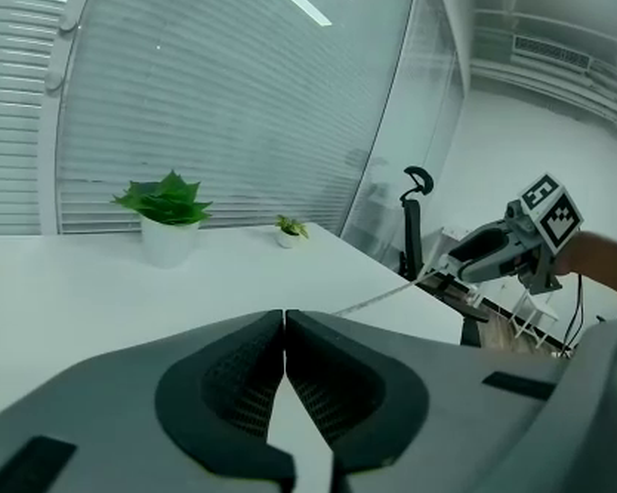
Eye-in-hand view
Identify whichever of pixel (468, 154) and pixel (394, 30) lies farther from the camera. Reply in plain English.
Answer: Between pixel (468, 154) and pixel (394, 30), the more distant from the lens is pixel (468, 154).
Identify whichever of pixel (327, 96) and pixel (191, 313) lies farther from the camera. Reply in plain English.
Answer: Between pixel (327, 96) and pixel (191, 313), the more distant from the lens is pixel (327, 96).
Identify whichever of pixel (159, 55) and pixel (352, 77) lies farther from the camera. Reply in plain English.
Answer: Between pixel (159, 55) and pixel (352, 77), the more distant from the lens is pixel (352, 77).
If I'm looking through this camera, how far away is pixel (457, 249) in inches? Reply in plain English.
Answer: Pixel (457, 249) lies at roughly 13.7 inches from the camera.
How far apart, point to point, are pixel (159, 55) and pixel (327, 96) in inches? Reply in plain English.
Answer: The distance separating pixel (159, 55) and pixel (327, 96) is roughly 20.8 inches.
